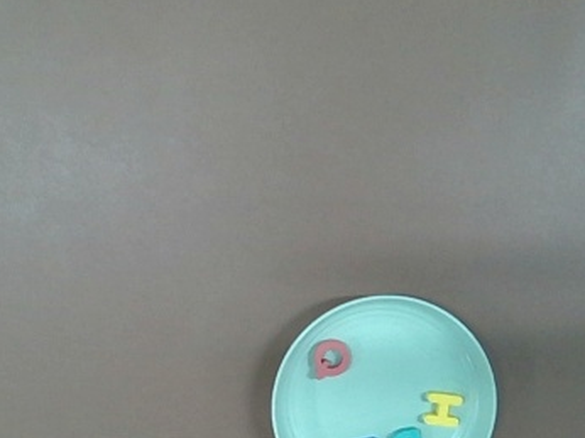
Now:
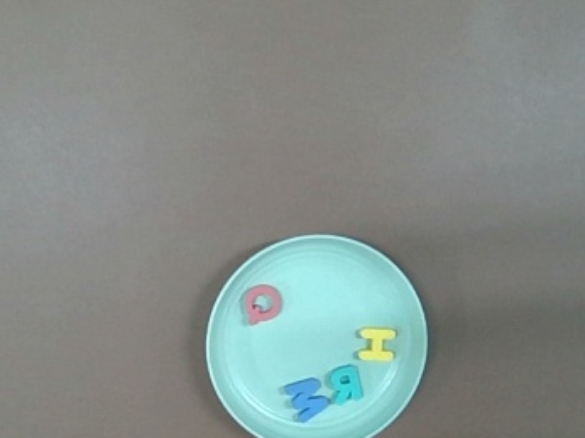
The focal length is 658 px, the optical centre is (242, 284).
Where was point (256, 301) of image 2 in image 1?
[324, 356]
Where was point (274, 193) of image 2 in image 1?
[353, 248]
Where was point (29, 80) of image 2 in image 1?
[119, 116]
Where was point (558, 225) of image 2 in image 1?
out of view
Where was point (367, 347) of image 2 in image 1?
[433, 411]
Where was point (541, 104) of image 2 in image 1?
out of view
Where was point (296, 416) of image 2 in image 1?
out of view
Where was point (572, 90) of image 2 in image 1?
out of view
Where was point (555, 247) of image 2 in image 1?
out of view
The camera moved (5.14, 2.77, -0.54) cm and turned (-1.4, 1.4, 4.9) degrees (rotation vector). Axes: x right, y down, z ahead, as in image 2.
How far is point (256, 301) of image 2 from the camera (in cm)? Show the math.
Match in image 1: (324, 356)
Lens distortion: small
Without the rotation = (324, 356) rotated by (1.4, -1.4, -4.9) degrees = (313, 333)
Disparity in x = 313 - 256 = 57 px
Pixels from centre = 313 - 242 = 71 px
Depth = (focal length · move right - pixels from centre · move ahead) / disparity = (658 · 5.14 - 71 · (-0.54)) / 57 = (3382.12 - (-38.34)) / 57 = 3420.46 / 57 = 60.0 cm
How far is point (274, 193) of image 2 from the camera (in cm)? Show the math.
Match in image 1: (353, 248)
Lens distortion: small
Without the rotation = (353, 248) rotated by (1.4, -1.4, -4.9) degrees = (333, 223)
Disparity in x = 333 - 274 = 59 px
Pixels from centre = 333 - 242 = 91 px
Depth = (focal length · move right - pixels from centre · move ahead) / disparity = (658 · 5.14 - 91 · (-0.54)) / 59 = (3382.12 - (-49.14)) / 59 = 3431.26 / 59 = 58.2 cm
